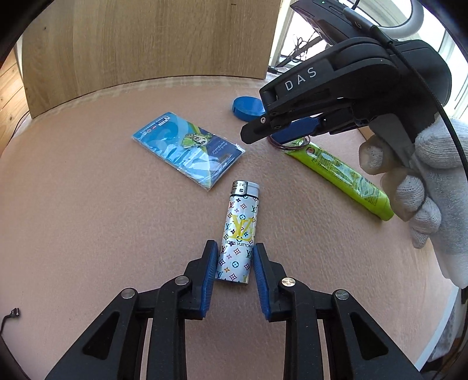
(1) Need to know the nearer one: the monogram-printed lighter @ (237, 234) or the lime-green tube @ (345, 172). Format: JSON
Solution: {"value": "monogram-printed lighter"}
(2) Looking at the monogram-printed lighter @ (237, 234), how wide is it in centimeters? Format: JSON
Solution: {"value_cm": 2}
(3) Please tell me the depth of the blue tissue packet @ (189, 153) as seen from the camera. In centimeters, please. Format: JSON
Solution: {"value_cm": 16}
(4) How far is the pink felt mat @ (88, 205) from me, looking through this camera in centimeters? Format: JSON
Solution: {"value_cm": 12}
